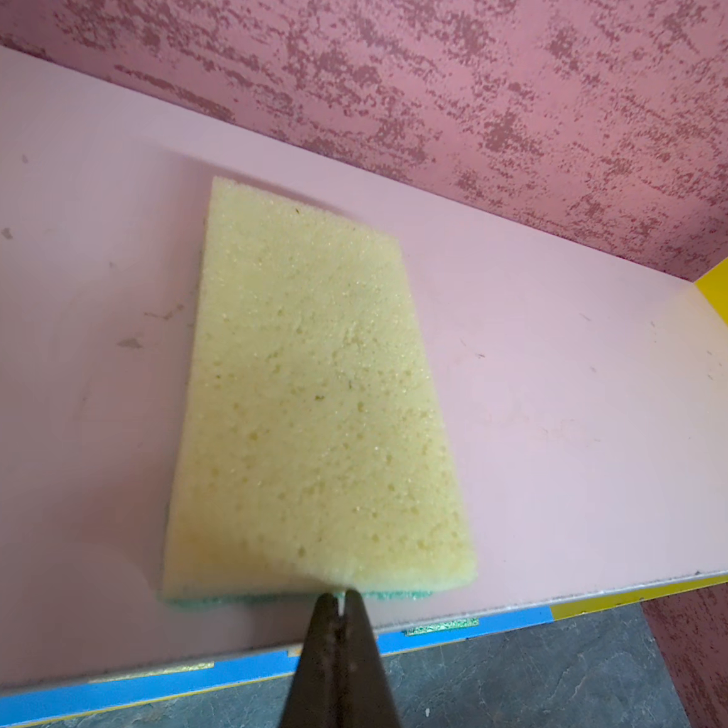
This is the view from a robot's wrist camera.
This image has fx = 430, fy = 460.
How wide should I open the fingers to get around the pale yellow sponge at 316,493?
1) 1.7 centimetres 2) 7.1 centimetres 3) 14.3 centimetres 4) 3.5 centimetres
2)
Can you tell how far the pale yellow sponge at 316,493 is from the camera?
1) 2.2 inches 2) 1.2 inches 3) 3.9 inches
3)
